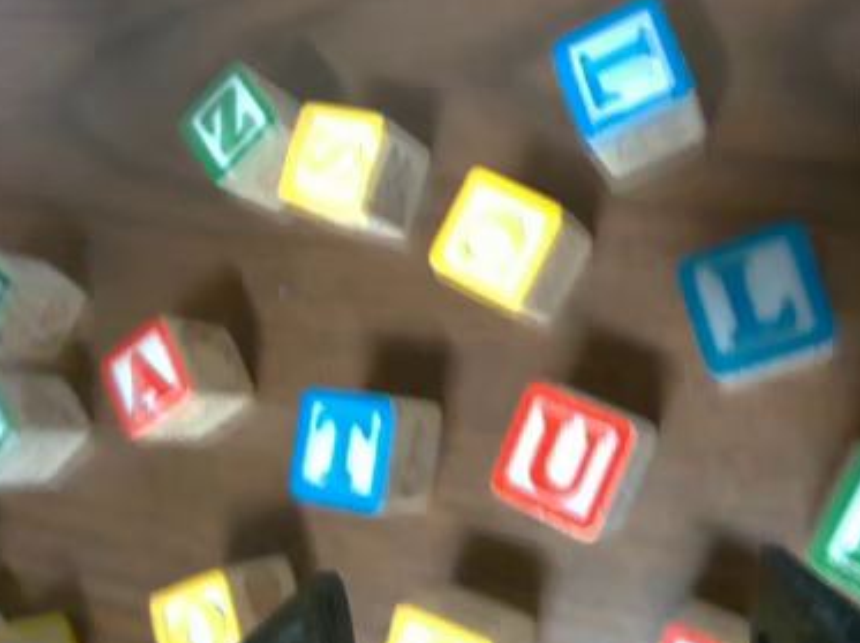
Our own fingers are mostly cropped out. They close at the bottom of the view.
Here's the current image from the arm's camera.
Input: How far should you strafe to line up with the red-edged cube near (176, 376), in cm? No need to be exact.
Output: Left 11 cm.
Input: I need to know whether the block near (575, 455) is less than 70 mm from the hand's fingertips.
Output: No.
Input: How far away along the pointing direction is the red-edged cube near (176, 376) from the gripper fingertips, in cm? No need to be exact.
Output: 13 cm.
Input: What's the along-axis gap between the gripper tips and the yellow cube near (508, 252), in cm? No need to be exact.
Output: 12 cm.
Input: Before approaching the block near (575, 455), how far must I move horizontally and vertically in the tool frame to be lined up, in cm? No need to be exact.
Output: Right 1 cm, then down 3 cm.
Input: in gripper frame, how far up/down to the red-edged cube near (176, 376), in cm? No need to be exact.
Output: Down 3 cm.
